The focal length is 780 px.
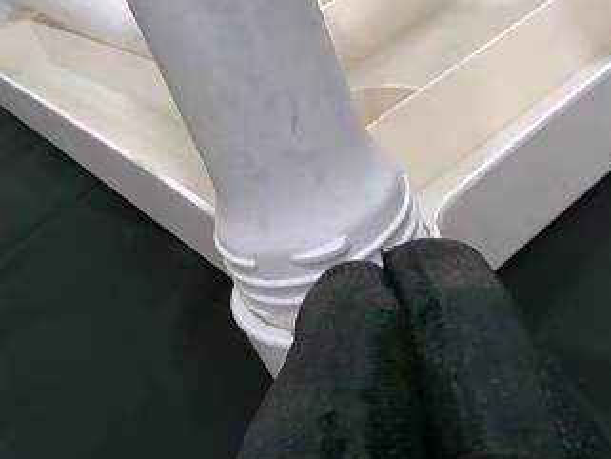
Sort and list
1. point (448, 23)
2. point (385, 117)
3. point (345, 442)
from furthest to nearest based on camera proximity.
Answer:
1. point (448, 23)
2. point (385, 117)
3. point (345, 442)

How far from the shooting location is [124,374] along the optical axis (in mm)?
228

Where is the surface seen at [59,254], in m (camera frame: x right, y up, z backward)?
(-0.092, -0.009, -0.296)

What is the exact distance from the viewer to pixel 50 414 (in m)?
0.227

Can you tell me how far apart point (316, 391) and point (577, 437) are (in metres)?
0.022

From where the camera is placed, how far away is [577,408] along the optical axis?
6.4 centimetres

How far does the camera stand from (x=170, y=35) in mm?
132

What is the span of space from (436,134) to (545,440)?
157 millimetres

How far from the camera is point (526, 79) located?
0.744ft

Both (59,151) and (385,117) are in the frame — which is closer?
(385,117)

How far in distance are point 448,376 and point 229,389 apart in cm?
14.5

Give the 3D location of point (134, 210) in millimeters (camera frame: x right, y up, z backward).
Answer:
(-65, 7, -295)

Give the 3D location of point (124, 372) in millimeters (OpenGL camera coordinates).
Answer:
(-52, -42, -228)

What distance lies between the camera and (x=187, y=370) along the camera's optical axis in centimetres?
21.8

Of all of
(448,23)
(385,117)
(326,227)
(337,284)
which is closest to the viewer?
(337,284)

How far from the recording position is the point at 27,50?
0.457 metres

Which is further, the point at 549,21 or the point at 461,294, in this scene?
the point at 549,21

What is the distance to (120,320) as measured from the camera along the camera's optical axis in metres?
0.247

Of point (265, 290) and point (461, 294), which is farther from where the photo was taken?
point (265, 290)

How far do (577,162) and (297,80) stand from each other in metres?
0.099

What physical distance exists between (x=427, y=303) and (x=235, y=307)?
0.313ft

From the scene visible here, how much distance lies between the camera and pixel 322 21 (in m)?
0.143

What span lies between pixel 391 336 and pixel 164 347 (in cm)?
16.7
